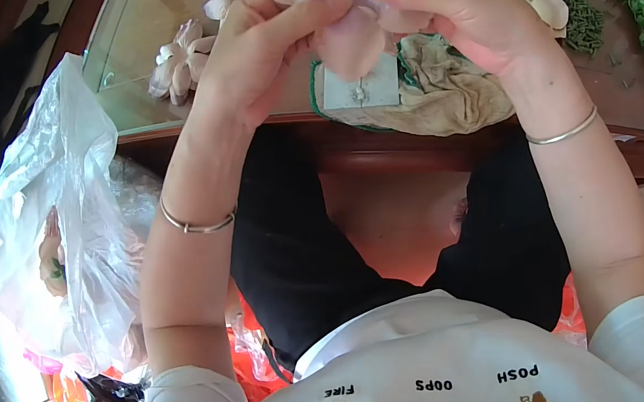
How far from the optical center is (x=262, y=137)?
429 mm

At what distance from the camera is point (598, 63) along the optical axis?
1.005 ft

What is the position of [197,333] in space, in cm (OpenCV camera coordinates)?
(-12.2, 11.7, 28.9)

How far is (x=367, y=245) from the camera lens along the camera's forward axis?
2.935 ft

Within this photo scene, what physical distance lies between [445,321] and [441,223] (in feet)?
1.758

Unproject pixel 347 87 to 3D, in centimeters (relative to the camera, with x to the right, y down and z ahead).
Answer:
(2.4, -12.1, 35.4)

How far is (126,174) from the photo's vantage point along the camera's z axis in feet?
1.626

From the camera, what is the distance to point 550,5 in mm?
309

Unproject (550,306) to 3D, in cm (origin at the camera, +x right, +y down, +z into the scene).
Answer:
(31.3, 15.0, 38.4)

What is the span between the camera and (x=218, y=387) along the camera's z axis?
0.780 ft

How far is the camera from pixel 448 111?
1.114 ft

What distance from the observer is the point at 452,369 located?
20.0 cm

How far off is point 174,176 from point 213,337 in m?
0.157

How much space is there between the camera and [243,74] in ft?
0.613

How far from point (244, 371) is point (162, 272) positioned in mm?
512
